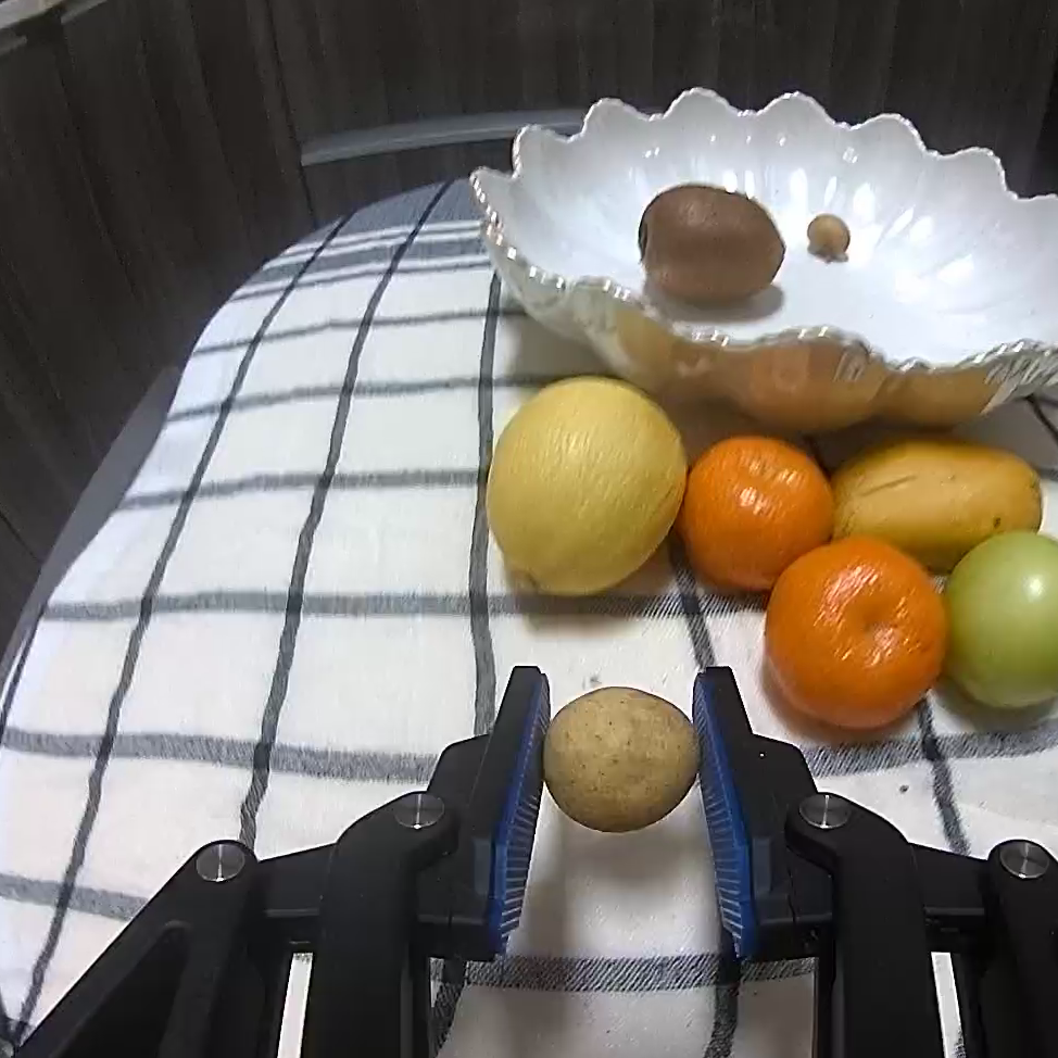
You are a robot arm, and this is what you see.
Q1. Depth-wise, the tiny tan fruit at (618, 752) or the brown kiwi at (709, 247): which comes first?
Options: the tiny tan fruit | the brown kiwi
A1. the tiny tan fruit

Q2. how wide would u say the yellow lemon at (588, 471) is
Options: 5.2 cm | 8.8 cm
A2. 5.2 cm

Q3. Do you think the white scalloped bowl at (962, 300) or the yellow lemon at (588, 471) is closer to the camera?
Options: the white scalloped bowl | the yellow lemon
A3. the yellow lemon

